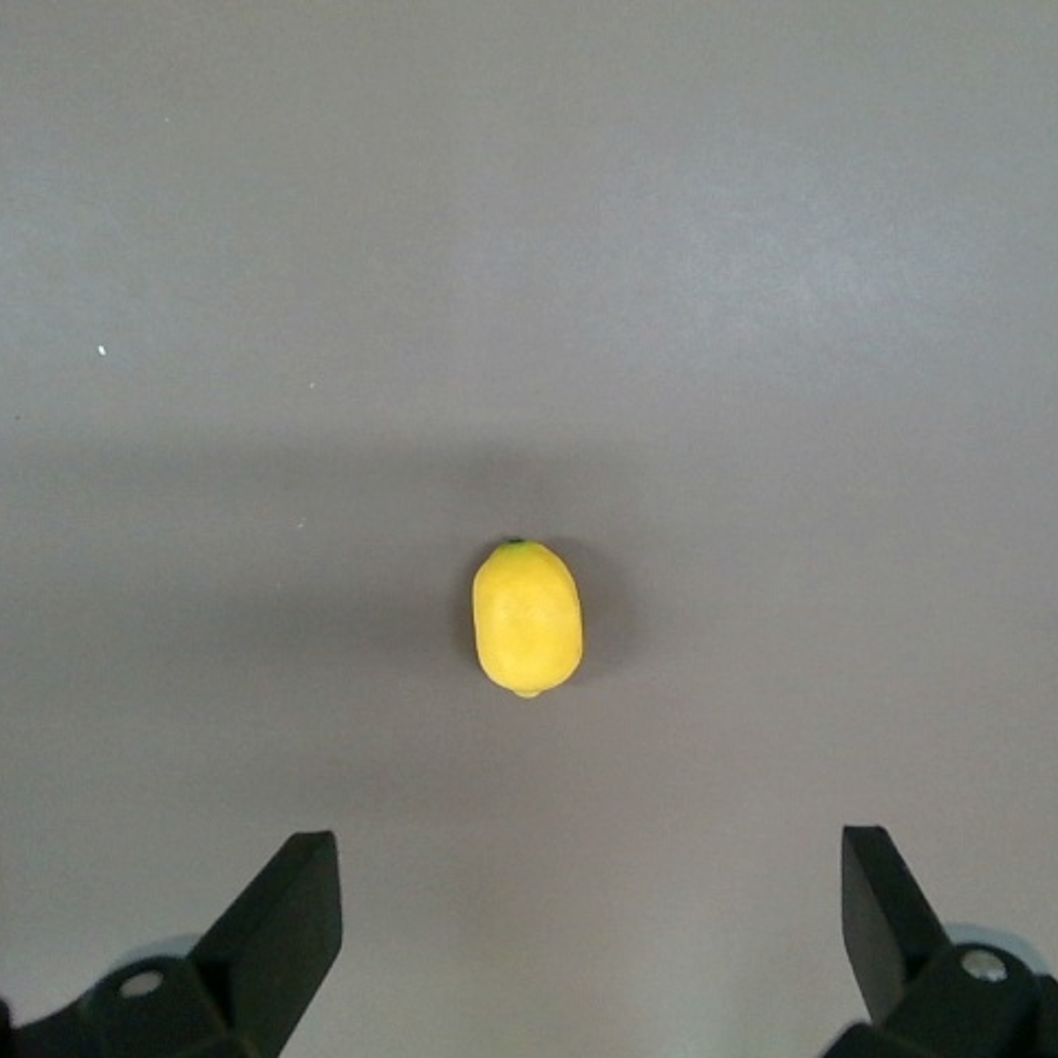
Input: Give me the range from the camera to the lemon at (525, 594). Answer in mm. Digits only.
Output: 466
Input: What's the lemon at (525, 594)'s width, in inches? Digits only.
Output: 2.3
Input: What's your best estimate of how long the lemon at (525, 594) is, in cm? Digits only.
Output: 8.9
